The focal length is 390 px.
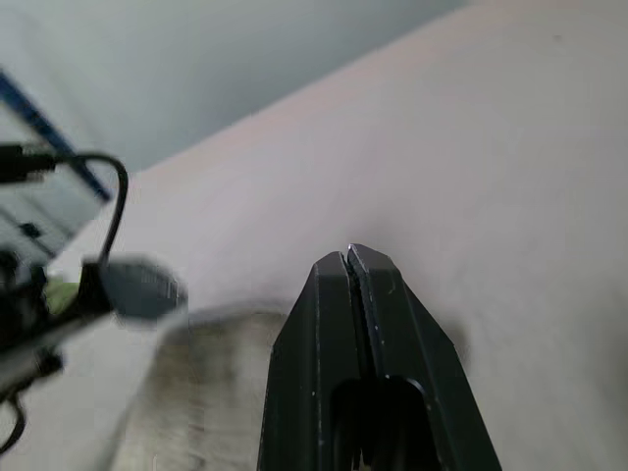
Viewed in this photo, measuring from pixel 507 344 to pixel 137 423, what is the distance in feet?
0.75

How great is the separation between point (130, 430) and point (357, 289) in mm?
245

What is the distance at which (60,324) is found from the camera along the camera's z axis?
18.3 cm

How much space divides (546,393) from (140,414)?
23.9 cm

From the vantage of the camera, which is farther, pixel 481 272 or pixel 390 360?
pixel 481 272

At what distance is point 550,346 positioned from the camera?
163 millimetres

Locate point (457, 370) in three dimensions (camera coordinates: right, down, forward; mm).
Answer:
(24, 22, 62)

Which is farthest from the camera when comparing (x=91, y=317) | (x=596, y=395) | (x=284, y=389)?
(x=91, y=317)

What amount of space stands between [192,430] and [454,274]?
178mm

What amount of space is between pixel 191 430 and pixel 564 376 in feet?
0.64

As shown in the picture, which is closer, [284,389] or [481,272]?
[284,389]

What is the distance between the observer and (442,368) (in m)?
0.06

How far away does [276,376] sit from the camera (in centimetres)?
6.2

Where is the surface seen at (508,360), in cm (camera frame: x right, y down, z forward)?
(8.7, 5.5, 16.8)

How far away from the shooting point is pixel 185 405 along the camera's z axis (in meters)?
0.24

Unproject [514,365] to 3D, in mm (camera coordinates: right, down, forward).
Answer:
(88, 56, 165)

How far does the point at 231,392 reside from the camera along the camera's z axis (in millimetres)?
232

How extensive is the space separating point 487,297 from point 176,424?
196 mm

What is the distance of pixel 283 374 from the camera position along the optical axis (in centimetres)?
6.1

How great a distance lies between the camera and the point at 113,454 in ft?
0.82

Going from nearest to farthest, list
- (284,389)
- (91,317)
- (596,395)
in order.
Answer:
(284,389), (596,395), (91,317)

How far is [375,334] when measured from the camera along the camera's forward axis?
0.06m
